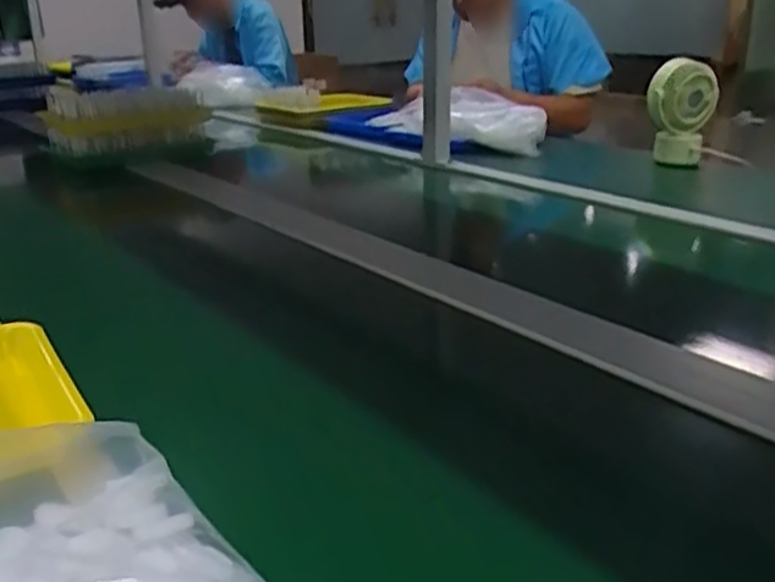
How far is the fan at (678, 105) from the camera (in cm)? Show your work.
Edge pixels: (693, 59), (661, 164)
Actual size ≈ 21.0 cm
Size in pixels = √((693 - 661)² + (164 - 59)²) = 110 px
Focal length ≈ 770 px
Depth = focal length · actual size / size in pixels = 770 · 21.0 / 110 = 147.0 cm
